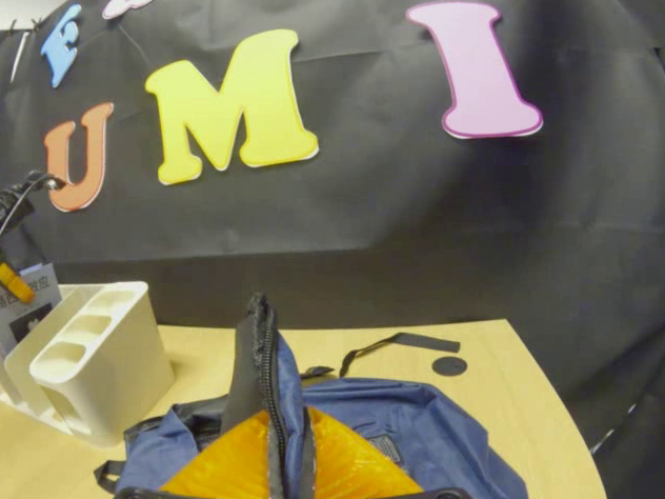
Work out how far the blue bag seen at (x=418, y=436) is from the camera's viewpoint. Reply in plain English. Approximately 28.5 centimetres.
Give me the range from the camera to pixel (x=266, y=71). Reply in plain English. Close to 55.0 centimetres.
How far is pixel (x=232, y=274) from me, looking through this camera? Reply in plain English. Approximately 64.6 centimetres.
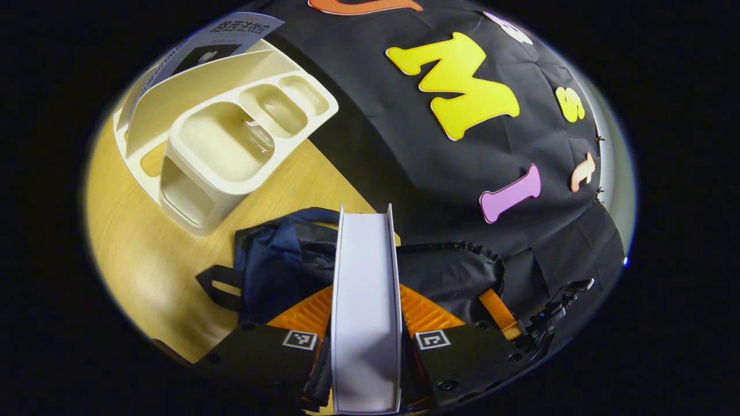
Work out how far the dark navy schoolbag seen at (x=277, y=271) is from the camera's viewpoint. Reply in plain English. Approximately 21.4 centimetres.
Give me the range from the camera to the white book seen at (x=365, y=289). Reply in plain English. Close to 10.5 centimetres.
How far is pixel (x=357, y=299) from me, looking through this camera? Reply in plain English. Approximately 9.9 centimetres.
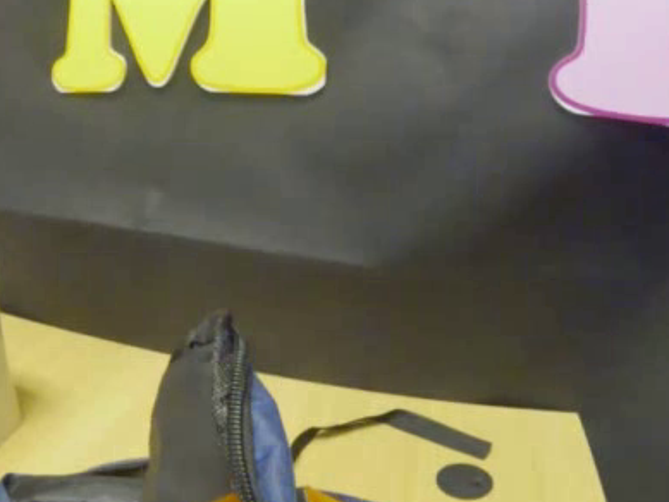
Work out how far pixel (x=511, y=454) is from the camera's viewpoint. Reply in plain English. Approximately 52.0 centimetres.
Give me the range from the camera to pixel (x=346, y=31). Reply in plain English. Close to 49.6 centimetres.
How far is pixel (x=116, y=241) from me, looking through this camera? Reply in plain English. Approximately 62.4 centimetres.
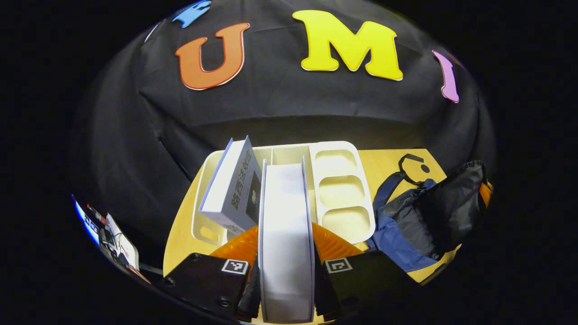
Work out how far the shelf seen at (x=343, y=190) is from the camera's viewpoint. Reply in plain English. Approximately 26.3 centimetres.
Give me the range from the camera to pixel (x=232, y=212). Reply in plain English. Close to 15.9 centimetres.
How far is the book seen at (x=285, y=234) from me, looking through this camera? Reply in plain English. Approximately 10.1 centimetres.
